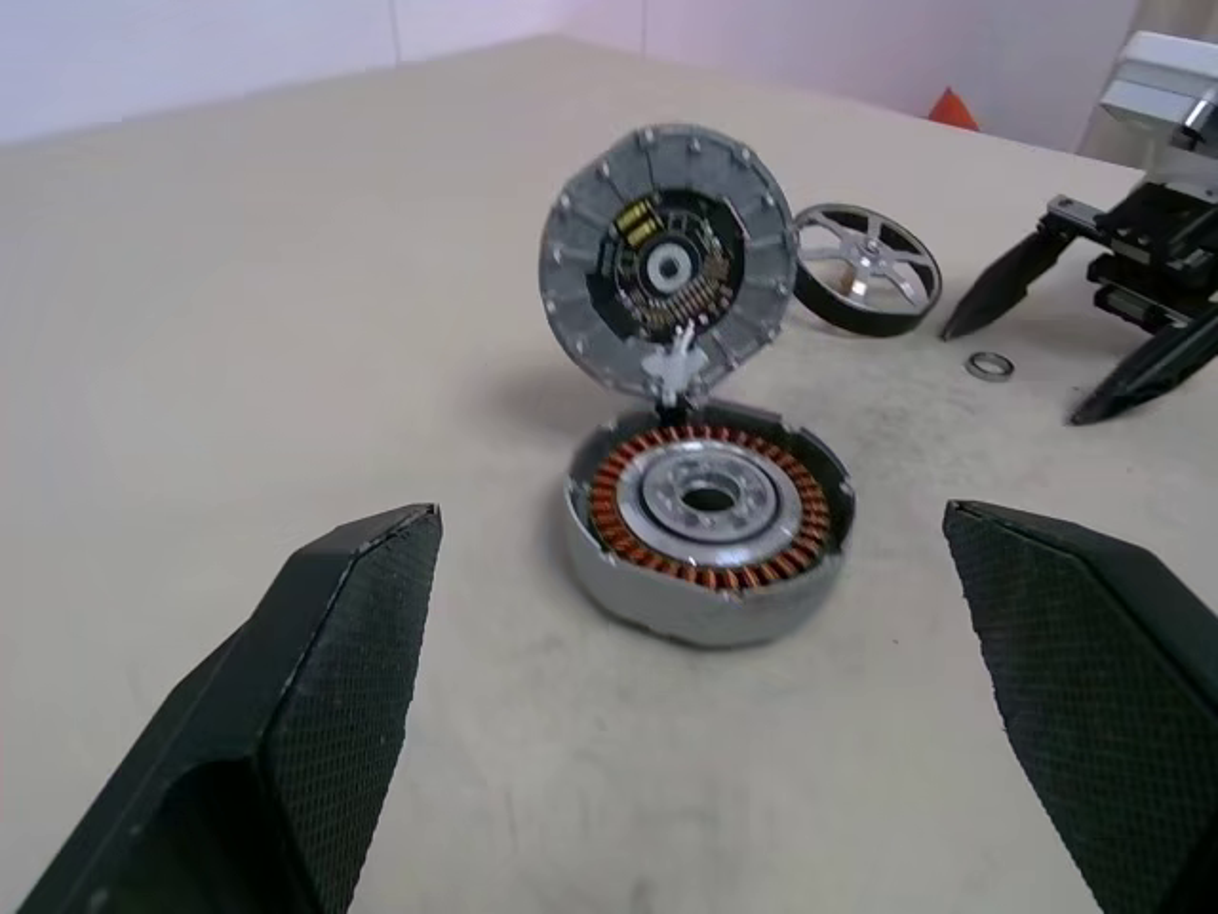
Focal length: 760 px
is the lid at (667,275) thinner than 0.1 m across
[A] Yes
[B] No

A

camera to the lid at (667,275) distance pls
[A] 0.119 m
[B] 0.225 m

B

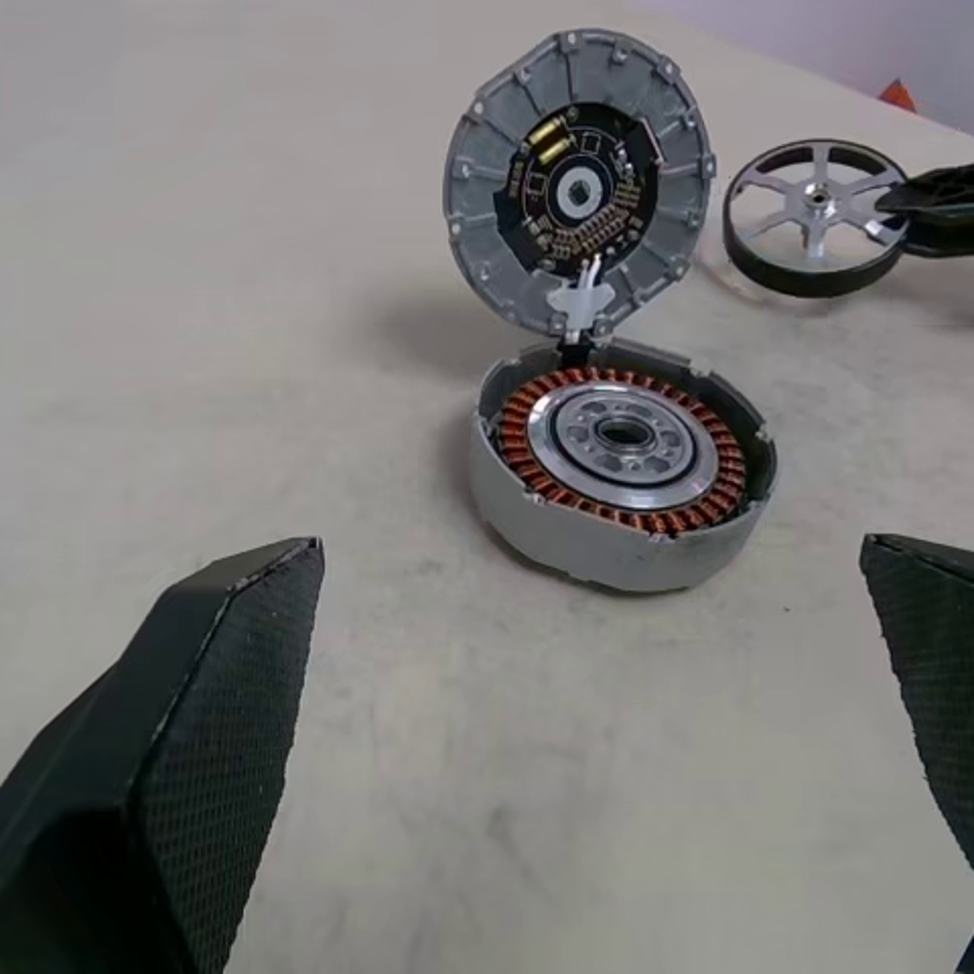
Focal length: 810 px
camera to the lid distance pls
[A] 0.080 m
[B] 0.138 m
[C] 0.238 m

C

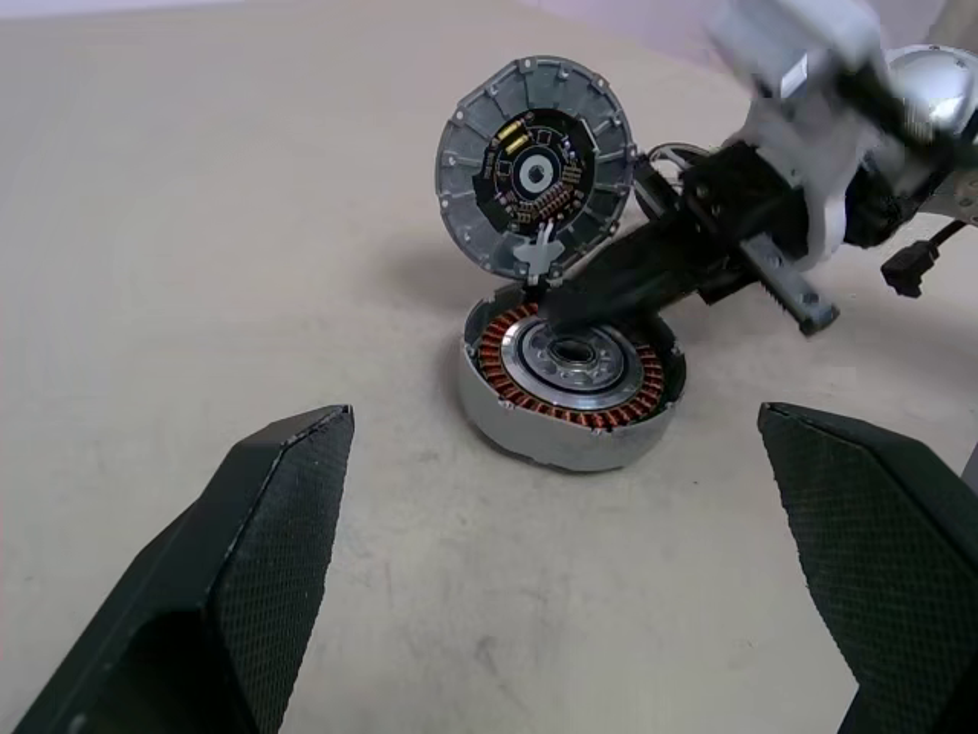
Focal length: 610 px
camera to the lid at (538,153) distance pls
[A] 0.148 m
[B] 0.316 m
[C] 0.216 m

C

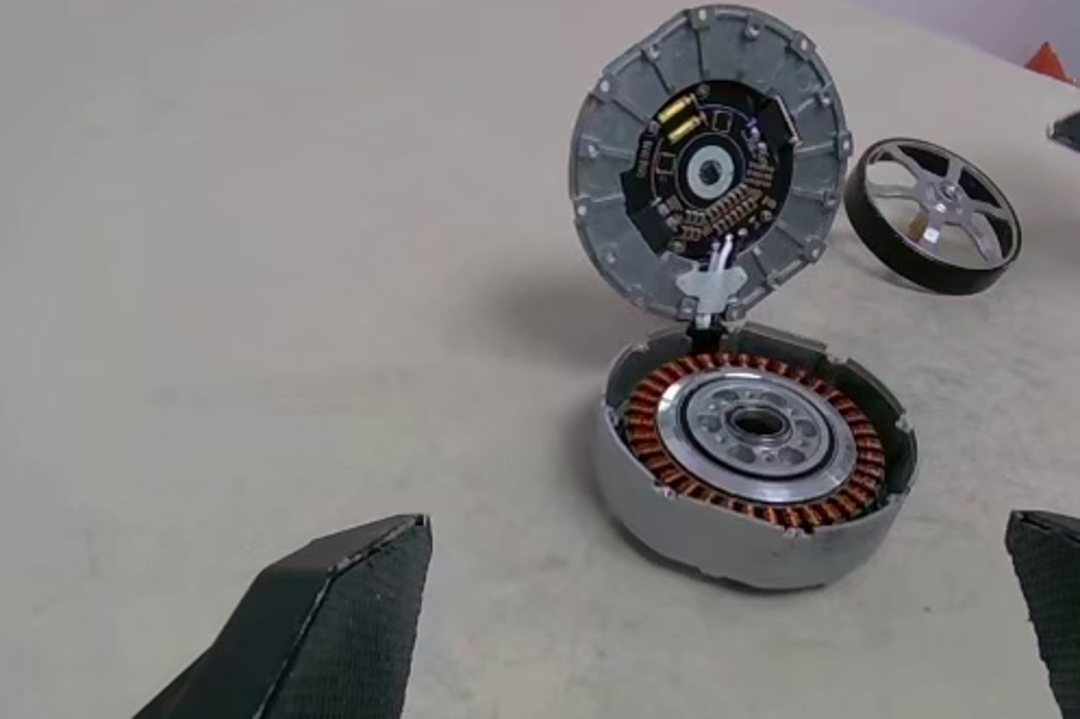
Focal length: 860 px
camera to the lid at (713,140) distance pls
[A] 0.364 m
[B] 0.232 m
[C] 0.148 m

B

